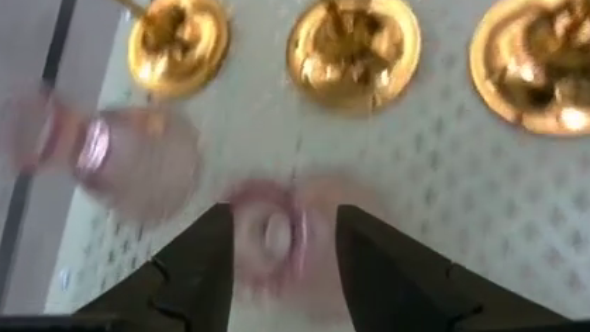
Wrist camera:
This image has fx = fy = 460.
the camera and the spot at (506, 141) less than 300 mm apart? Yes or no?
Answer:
yes
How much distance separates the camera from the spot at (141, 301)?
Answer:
61 mm
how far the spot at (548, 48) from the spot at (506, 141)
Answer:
41 mm
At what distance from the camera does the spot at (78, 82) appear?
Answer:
1598 mm
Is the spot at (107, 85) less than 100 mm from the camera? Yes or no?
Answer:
no
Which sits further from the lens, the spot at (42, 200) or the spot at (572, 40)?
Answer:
the spot at (42, 200)
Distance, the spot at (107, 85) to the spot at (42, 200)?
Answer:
1531 mm
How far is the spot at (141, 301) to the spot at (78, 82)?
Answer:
1757 mm
